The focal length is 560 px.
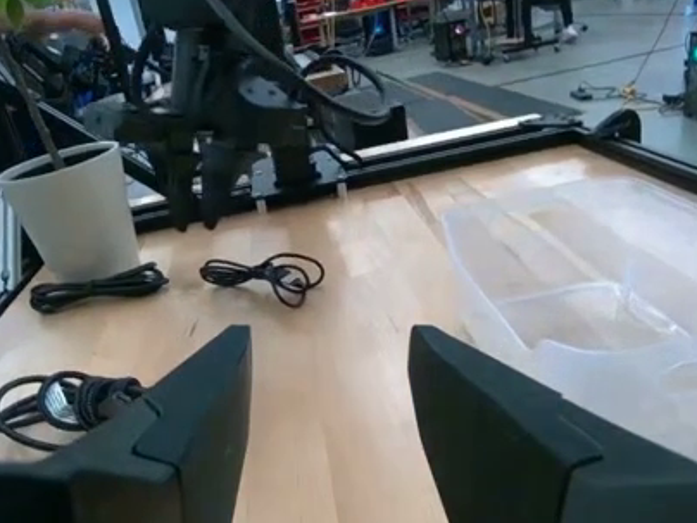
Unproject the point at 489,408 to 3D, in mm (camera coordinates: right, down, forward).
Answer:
(19, 20, 78)

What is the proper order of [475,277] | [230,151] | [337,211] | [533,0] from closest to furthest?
[230,151] → [475,277] → [337,211] → [533,0]

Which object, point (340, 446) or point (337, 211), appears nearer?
point (340, 446)

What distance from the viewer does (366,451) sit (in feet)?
1.076

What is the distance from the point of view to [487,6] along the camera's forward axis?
19.913 ft

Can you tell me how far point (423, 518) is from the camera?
28.1cm

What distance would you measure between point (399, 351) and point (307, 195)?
38.7 cm

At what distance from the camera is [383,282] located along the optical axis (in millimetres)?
515

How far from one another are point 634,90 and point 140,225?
472.1 centimetres

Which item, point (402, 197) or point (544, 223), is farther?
point (402, 197)

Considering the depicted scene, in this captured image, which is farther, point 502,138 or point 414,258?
point 502,138

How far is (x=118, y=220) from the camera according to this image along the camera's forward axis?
600mm

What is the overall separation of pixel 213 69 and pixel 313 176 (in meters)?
0.384

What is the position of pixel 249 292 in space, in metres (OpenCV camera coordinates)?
(-0.098, 0.030, 0.538)

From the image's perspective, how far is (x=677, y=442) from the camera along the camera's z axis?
11.85 inches

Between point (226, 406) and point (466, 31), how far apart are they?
6.660 meters

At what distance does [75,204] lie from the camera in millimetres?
556

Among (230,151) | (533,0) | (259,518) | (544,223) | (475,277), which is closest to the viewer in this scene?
(259,518)

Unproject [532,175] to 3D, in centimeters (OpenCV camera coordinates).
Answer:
(21.9, -10.4, 70.3)

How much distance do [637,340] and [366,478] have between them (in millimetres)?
205

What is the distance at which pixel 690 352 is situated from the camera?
0.917ft

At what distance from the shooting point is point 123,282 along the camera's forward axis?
1.858 feet

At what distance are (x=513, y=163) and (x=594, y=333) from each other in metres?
0.398
